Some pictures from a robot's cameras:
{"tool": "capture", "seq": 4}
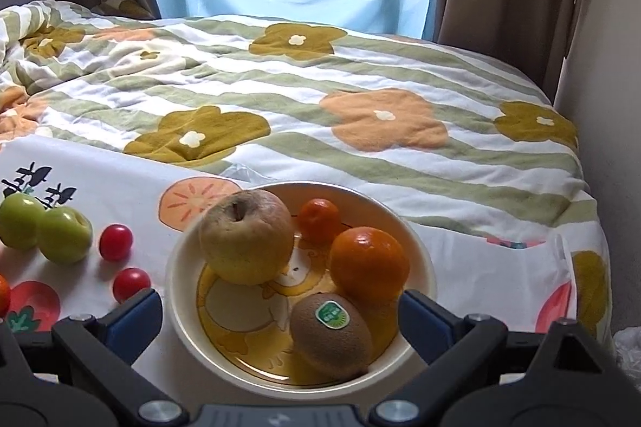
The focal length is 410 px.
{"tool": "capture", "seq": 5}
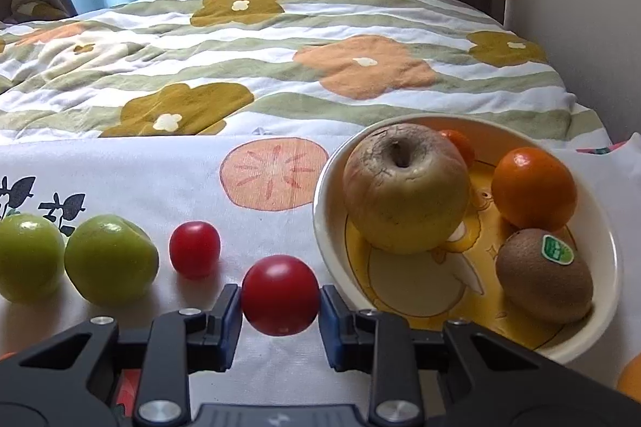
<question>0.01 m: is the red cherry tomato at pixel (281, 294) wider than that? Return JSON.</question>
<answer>{"value": true}</answer>
